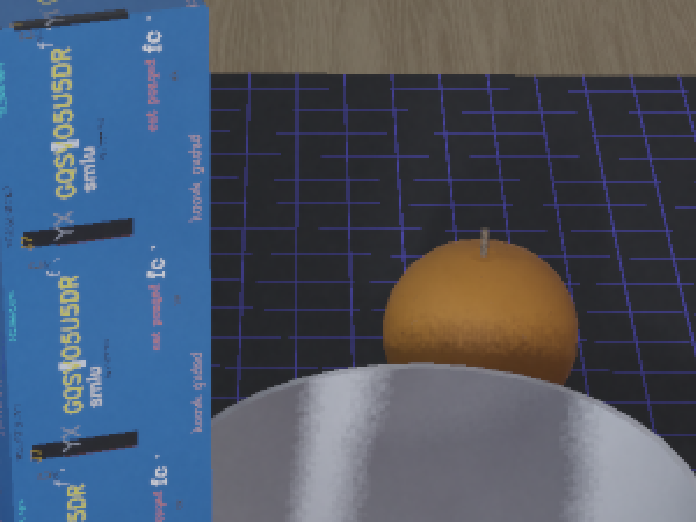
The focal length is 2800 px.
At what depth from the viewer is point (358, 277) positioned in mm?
1107

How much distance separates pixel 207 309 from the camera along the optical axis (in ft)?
2.332

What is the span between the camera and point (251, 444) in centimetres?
94.3

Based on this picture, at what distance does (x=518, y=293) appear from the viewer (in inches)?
38.65

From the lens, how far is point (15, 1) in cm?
67.0

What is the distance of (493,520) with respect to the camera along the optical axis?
951 mm

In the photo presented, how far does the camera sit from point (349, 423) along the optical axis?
3.155ft

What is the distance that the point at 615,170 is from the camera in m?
1.189

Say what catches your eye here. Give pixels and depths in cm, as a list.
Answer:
- bowl (460, 518): 95.3 cm
